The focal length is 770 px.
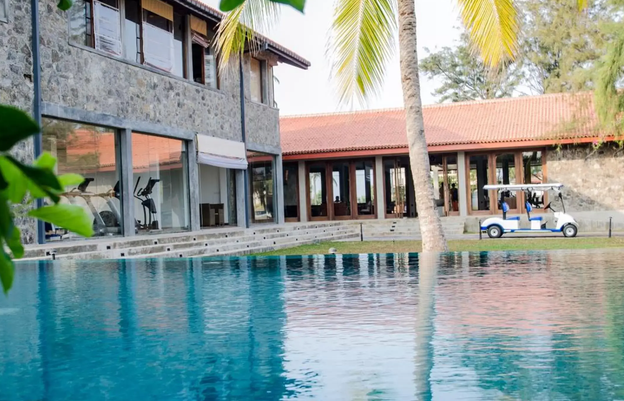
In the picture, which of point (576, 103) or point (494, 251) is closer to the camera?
point (494, 251)

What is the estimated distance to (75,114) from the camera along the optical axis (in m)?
13.0

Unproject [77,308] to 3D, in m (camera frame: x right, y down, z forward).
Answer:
(-1.54, 0.71, 4.99)

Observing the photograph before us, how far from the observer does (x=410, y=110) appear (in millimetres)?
11508

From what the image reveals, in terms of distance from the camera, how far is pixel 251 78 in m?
21.1

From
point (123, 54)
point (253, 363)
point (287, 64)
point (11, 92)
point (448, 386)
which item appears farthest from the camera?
point (287, 64)

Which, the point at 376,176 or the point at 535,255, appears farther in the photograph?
the point at 376,176

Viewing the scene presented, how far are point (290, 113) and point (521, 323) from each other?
85.3ft

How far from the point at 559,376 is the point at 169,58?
14.7m

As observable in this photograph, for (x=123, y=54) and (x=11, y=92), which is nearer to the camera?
(x=11, y=92)

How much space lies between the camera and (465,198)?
24805 mm

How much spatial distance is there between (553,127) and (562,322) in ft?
66.7

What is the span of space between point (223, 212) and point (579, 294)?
1571 centimetres

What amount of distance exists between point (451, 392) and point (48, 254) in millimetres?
9366

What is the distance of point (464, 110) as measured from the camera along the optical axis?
2705cm

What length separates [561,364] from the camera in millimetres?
3019

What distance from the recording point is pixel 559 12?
1257 inches

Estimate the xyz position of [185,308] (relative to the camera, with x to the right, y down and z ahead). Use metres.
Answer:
(-0.81, 0.69, 4.90)

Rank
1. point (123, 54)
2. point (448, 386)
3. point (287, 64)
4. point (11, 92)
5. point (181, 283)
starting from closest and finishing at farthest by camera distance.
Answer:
point (448, 386) < point (181, 283) < point (11, 92) < point (123, 54) < point (287, 64)

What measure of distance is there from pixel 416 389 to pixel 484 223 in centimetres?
1844

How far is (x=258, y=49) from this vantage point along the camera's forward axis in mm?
19701

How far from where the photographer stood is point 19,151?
11123mm

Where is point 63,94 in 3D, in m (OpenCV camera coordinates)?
(-4.18, -1.79, 12.74)
